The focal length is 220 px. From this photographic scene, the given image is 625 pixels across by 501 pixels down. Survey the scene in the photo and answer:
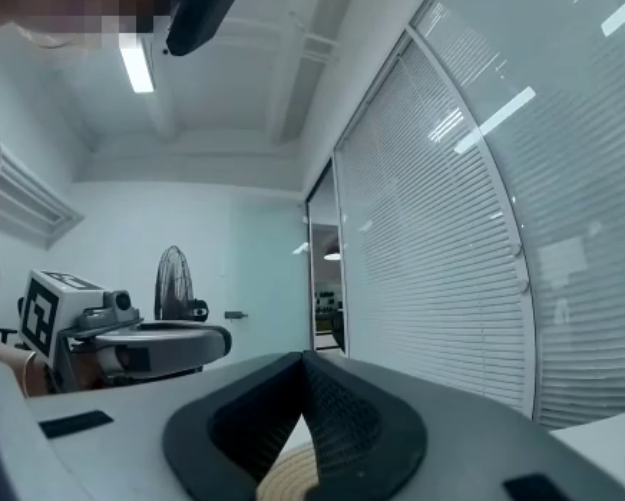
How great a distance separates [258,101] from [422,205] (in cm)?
253.0

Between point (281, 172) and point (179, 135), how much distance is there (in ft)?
5.00

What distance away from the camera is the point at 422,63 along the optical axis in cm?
76.0

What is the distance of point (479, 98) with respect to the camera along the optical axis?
0.54 meters

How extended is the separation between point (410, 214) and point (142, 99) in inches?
121.26

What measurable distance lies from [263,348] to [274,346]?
11.9cm

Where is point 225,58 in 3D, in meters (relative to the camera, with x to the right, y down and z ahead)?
(-0.891, -2.012, 1.708)

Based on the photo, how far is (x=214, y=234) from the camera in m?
2.22

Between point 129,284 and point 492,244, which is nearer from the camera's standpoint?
point 492,244

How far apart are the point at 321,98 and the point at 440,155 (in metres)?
1.88

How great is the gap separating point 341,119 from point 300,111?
1.33 metres

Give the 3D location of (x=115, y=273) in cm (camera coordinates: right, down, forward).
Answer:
(-206.0, 25.4, 178.1)

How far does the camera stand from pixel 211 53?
5.309 feet

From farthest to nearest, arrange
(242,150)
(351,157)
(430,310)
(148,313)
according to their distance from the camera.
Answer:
(242,150) > (148,313) > (351,157) > (430,310)

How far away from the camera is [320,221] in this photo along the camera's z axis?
2.45m

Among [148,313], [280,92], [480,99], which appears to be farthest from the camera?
[280,92]

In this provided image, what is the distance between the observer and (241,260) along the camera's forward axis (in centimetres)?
223.6

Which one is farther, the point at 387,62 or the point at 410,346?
the point at 387,62

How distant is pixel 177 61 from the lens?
1572 millimetres

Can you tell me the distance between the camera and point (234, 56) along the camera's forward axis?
1715 millimetres

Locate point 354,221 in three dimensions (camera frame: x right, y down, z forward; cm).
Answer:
(28.2, -19.0, 142.2)

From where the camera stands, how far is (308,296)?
7.748ft

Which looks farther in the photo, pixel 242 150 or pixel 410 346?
pixel 242 150
